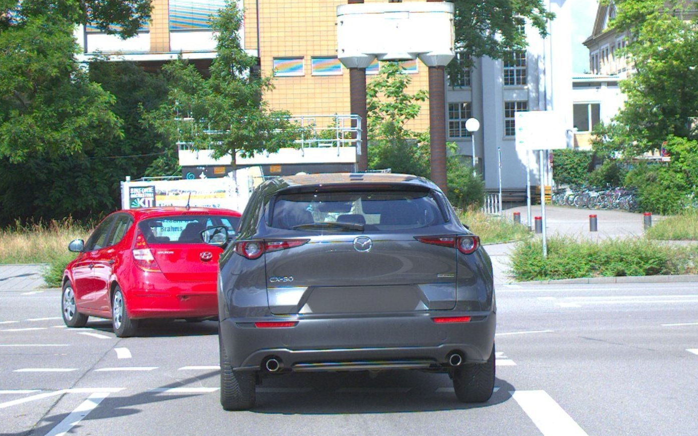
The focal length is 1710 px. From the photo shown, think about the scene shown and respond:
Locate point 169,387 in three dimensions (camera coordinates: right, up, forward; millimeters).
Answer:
(-1316, -1241, 12648)

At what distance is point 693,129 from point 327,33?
53.0ft

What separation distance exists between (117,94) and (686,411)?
38443 mm

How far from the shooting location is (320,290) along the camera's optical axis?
10.3m

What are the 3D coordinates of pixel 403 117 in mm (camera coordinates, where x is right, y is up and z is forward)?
(1957, 3592, 61671)

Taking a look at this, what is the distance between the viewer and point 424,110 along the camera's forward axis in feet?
198

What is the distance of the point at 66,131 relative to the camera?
4729cm

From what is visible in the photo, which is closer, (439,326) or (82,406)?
(439,326)

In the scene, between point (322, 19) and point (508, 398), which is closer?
point (508, 398)

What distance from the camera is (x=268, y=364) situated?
10273mm

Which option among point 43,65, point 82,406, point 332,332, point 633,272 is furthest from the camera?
point 43,65

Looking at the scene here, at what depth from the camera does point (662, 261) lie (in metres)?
33.3

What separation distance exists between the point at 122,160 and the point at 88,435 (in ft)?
142

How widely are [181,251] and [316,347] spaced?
8444mm

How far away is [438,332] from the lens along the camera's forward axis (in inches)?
404

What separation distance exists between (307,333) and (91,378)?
400 cm

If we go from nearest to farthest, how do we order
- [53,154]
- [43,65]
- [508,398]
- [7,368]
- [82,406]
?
[508,398] < [82,406] < [7,368] < [43,65] < [53,154]

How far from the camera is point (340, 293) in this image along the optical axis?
1030 cm

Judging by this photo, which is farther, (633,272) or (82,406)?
(633,272)

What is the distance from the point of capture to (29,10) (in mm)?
47369

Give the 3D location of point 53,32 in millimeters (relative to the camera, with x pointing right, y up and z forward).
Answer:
(-8035, 5006, 46689)

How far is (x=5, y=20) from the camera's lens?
47881mm

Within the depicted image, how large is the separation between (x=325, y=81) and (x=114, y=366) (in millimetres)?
58698
